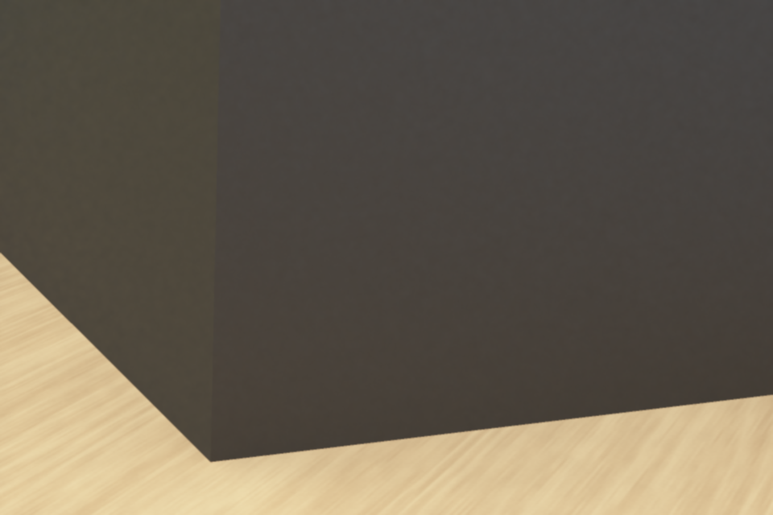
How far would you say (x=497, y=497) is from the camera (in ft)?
1.129

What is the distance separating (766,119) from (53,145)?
6.85 inches

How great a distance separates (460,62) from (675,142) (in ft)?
0.183

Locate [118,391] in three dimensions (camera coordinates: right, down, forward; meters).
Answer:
(-0.059, 0.029, 0.395)

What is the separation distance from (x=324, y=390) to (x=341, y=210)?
0.122ft

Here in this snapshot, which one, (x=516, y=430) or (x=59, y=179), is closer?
(x=516, y=430)

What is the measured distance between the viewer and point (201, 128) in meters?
0.347

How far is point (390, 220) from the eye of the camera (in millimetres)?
360

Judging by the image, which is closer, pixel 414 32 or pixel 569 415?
pixel 414 32

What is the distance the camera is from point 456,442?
14.69 inches

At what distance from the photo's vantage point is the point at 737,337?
1.327 feet

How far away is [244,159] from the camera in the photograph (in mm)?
343

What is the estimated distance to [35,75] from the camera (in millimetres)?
459

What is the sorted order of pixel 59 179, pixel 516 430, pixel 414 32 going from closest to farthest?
pixel 414 32 < pixel 516 430 < pixel 59 179

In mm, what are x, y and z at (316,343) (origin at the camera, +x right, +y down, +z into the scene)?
(-14, 17, 359)

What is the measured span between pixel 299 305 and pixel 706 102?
0.328 feet

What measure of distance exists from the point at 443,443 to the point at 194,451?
0.051m

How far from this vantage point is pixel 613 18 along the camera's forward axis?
37.1cm

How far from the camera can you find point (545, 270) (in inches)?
14.90

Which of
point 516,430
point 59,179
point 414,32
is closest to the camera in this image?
point 414,32

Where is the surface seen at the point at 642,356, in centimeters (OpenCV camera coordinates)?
(5.6, 2.2, 39.5)

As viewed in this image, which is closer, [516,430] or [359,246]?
[359,246]

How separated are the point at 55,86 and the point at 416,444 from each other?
139 millimetres
